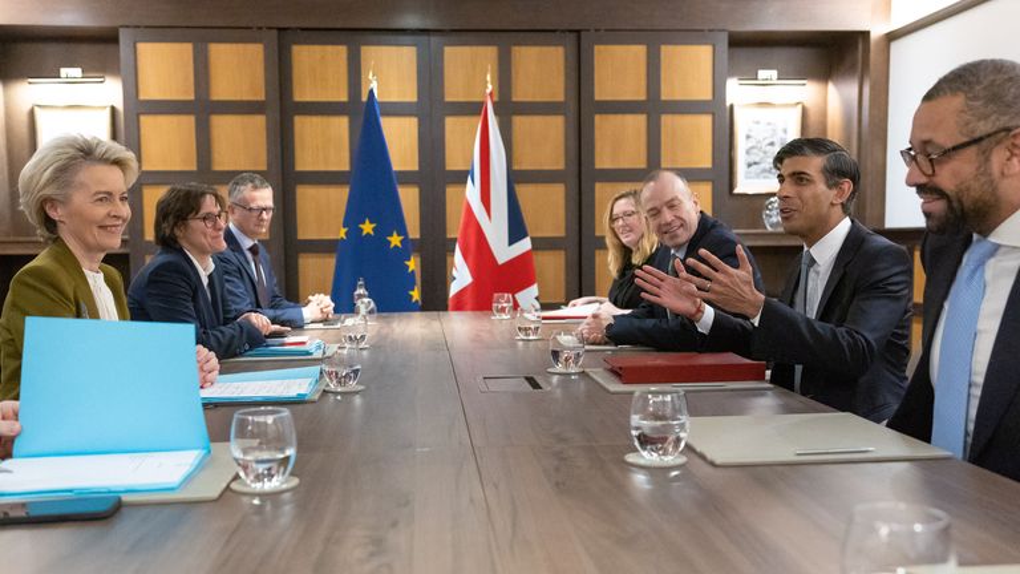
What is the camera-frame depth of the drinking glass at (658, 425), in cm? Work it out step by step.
Edges: (658, 388), (658, 461)
Physical span across the line of sight ≈ 11.6 cm
Span in the image = 461 - 388 = 73 px
Focal length ≈ 890 px
Depth = focal length * physical span / span in the image = 890 * 11.6 / 73 = 141.4 cm
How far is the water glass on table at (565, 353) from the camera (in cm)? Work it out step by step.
Edges: (566, 332), (566, 374)
Physical span across the line of sight ≈ 11.2 cm
Span in the image = 374 - 332 = 42 px
Depth = focal length * physical span / span in the image = 890 * 11.2 / 42 = 237.3 cm
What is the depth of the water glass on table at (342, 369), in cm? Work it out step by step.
Edges: (342, 346), (342, 393)
Physical span across the line of sight ≈ 11.2 cm
Span in the image = 393 - 346 = 47 px
Depth = focal length * physical span / span in the image = 890 * 11.2 / 47 = 212.1 cm
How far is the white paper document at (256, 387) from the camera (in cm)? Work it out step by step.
Edges: (200, 392), (310, 387)
Physical span across the line of sight ≈ 25.9 cm
Span in the image = sqrt((310 - 200)^2 + (392 - 387)^2) = 110 px
Depth = focal length * physical span / span in the image = 890 * 25.9 / 110 = 209.6 cm
